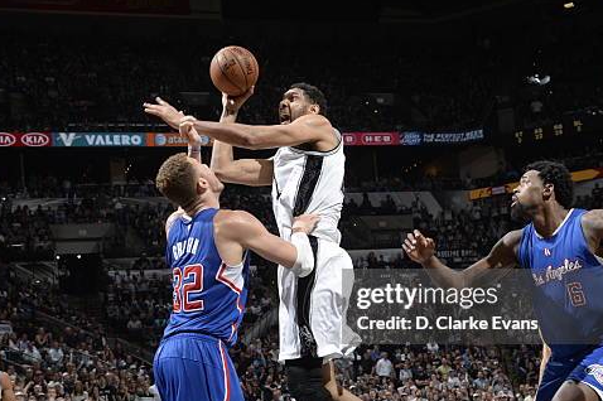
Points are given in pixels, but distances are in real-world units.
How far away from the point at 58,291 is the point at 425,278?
10.1 meters

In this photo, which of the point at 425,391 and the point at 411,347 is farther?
the point at 411,347

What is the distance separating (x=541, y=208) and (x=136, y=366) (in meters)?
14.4

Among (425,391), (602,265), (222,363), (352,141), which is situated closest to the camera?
(222,363)

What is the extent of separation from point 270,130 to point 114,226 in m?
23.1

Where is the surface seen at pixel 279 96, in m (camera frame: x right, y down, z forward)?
(-0.79, -3.73, 32.59)

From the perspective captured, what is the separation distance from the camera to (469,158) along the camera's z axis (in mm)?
36218

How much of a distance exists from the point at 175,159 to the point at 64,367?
1272cm

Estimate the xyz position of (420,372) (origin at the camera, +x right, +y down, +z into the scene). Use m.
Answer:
(2.53, 3.66, 19.26)

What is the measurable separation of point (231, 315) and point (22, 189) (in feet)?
83.3

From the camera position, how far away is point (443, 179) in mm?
33649

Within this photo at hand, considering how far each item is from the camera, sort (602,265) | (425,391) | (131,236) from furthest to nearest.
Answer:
(131,236)
(425,391)
(602,265)

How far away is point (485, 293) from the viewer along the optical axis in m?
22.9

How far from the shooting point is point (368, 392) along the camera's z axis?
16.9 m

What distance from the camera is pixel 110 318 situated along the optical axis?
22809mm

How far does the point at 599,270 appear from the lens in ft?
17.2

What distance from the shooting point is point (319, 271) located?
17.4 feet

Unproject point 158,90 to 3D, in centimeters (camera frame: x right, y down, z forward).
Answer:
(-510, -393, 3223)

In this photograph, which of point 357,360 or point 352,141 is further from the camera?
point 352,141

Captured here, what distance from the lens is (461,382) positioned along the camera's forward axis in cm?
1855

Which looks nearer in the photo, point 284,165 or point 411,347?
point 284,165

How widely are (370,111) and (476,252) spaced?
8.48 meters

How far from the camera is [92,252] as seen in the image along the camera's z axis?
27235mm
